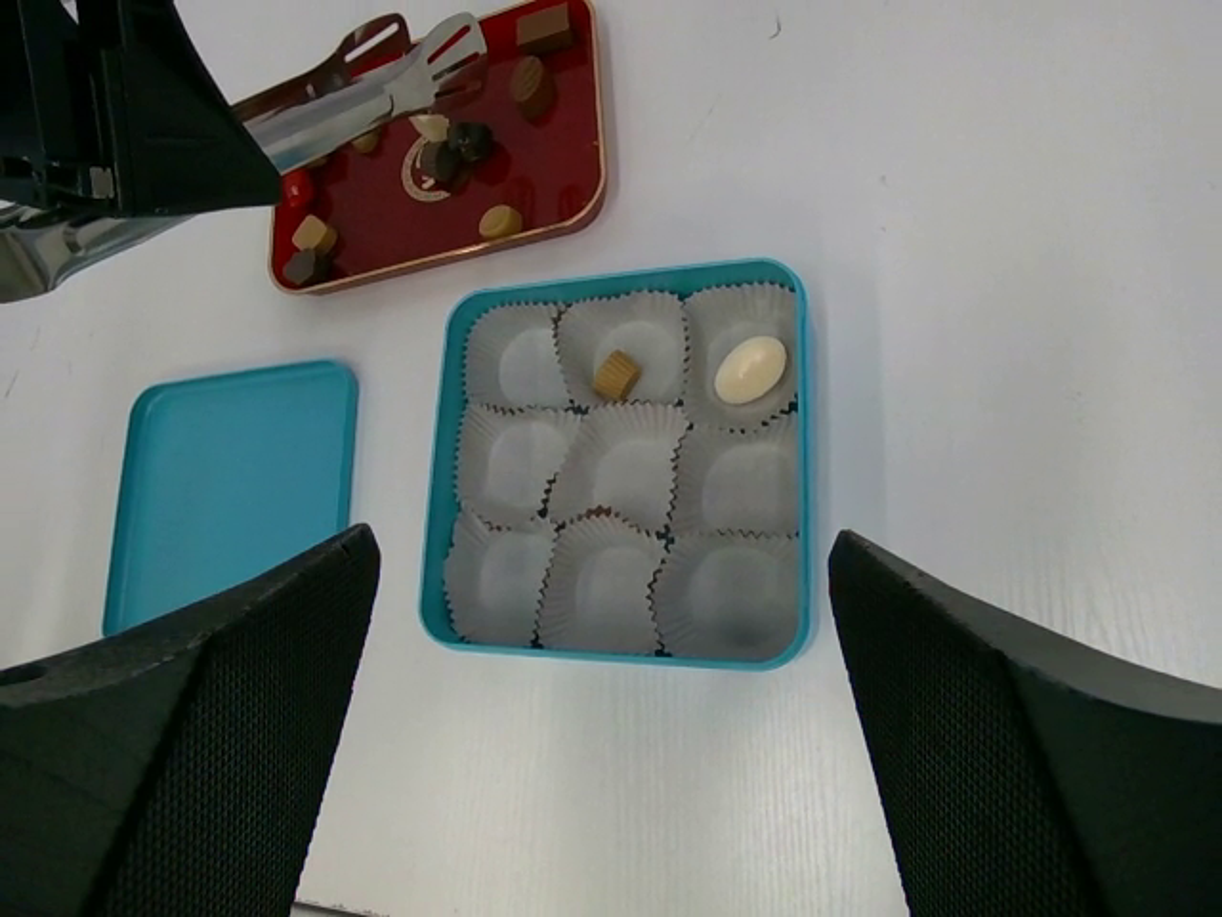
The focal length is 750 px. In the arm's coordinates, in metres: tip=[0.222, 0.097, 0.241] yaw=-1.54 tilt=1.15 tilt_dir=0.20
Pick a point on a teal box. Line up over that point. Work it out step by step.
Teal box: pixel (680, 281)
Spot straight below the gripper: (773, 606)
Offset right in the image: about -0.033 m
Offset up in the image: about 0.156 m
Image right, in the arm's axes = (cos(yaw), sin(yaw)) = (cos(-1.54), sin(-1.54)) = (0.031, -1.000)
Image up, in the arm's axes = (-sin(yaw), cos(yaw)) = (1.000, 0.031)
Move = offset right * image right + offset up * image up = -0.033 * (0.031, -1.000) + 0.156 * (1.000, 0.031) = (0.155, 0.038) m
New position = tip + move = (0.222, 0.097) + (0.155, 0.038) = (0.377, 0.135) m
Distance to move = sqrt(0.155^2 + 0.038^2) = 0.160 m
Already lined up (within 0.02 m)? 0.160 >= 0.02, so no
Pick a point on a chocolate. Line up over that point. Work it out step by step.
Chocolate: pixel (531, 86)
Spot straight below the gripper: (773, 606)
Offset right in the image: about -0.130 m
Offset up in the image: about 0.312 m
Image right, in the arm's axes = (cos(yaw), sin(yaw)) = (cos(-1.54), sin(-1.54)) = (0.031, -1.000)
Image up, in the arm's axes = (-sin(yaw), cos(yaw)) = (1.000, 0.031)
Move = offset right * image right + offset up * image up = -0.130 * (0.031, -1.000) + 0.312 * (1.000, 0.031) = (0.308, 0.140) m
New position = tip + move = (0.222, 0.097) + (0.308, 0.140) = (0.530, 0.237) m
Distance to move = sqrt(0.308^2 + 0.140^2) = 0.338 m
Already lined up (within 0.02 m)? 0.338 >= 0.02, so no
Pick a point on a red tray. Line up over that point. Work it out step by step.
Red tray: pixel (545, 170)
Spot straight below the gripper: (773, 606)
Offset right in the image: about -0.127 m
Offset up in the image: about 0.262 m
Image right, in the arm's axes = (cos(yaw), sin(yaw)) = (cos(-1.54), sin(-1.54)) = (0.031, -1.000)
Image up, in the arm's axes = (-sin(yaw), cos(yaw)) = (1.000, 0.031)
Move = offset right * image right + offset up * image up = -0.127 * (0.031, -1.000) + 0.262 * (1.000, 0.031) = (0.258, 0.135) m
New position = tip + move = (0.222, 0.097) + (0.258, 0.135) = (0.480, 0.232) m
Distance to move = sqrt(0.258^2 + 0.135^2) = 0.291 m
Already lined up (within 0.02 m)? 0.291 >= 0.02, so no
